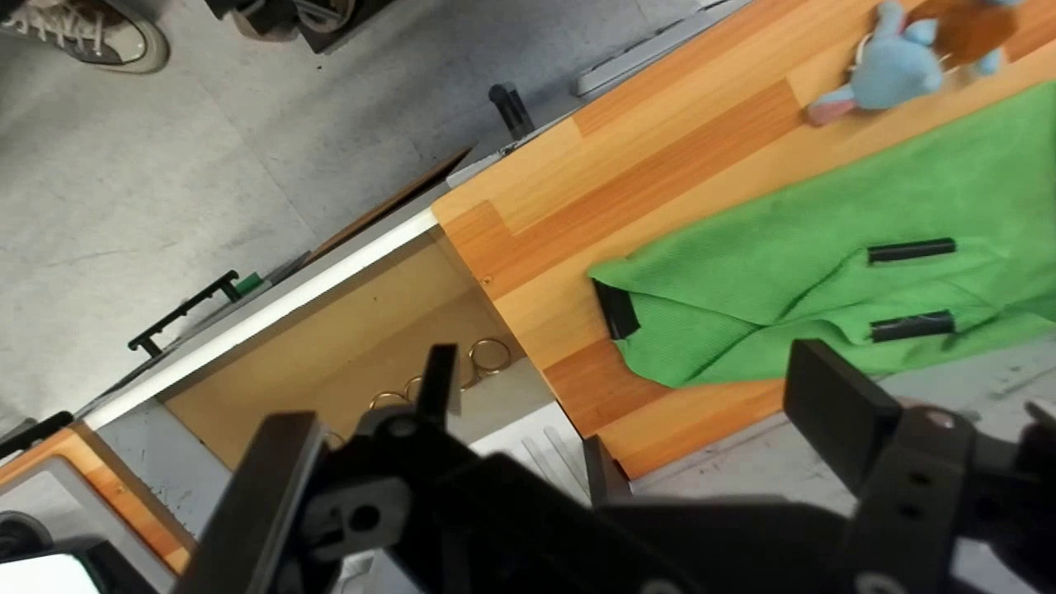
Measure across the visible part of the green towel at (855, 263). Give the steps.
True size ≈ 14.8 cm
Opposite edges: (821, 176), (898, 370)
Apparent size = √((898 − 821)² + (370 − 176)²) = 209 px
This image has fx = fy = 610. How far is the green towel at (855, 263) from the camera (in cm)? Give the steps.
Distance = focal length × true size / apparent size = 610 × 14.8 / 209 = 43.2 cm
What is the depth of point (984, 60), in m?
0.36
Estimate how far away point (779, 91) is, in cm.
38.2
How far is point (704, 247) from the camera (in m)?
0.41
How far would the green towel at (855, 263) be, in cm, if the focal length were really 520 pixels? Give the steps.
Distance = focal length × true size / apparent size = 520 × 14.8 / 209 = 36.8 cm
